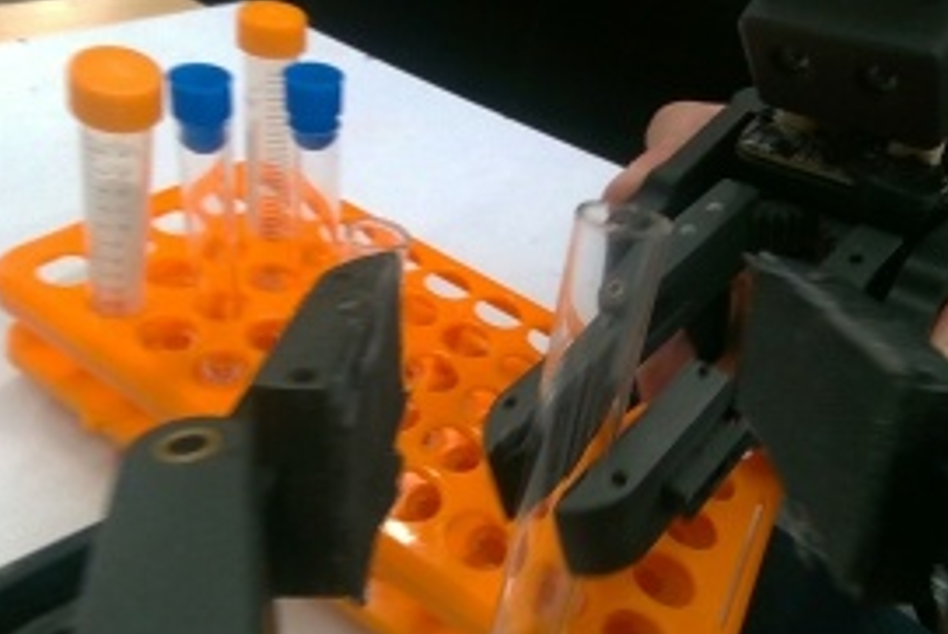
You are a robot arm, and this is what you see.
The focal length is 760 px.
[request] For the blue cap near x=201, y=82 to reach the tube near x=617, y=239, which depth direction relative to the camera is needed: farther or closer?
[reply] Closer.
[request] With the blue cap near x=201, y=82 as reference, answer right or left: where is the tube in the image?
[reply] Right.
[request] Where is the tube relative to the orange cap near x=113, y=75 in the image, left or right?
[reply] Right.
[request] Is the blue cap near x=201, y=82 too wide for gripper fingers that max out at 3 cm? Return a boolean.
[reply] False
[request] In the displayed image, does the tube lie down or up relative to the blue cap near x=201, y=82?
[reply] Down.
[request] Which is it in the photo: is the orange cap near x=113, y=75 up or down from the tube?
[reply] Up.
[request] The orange cap near x=113, y=75 stays put while the tube is moved to it. Is that move closer to the camera or farther from the camera?
[reply] Farther.
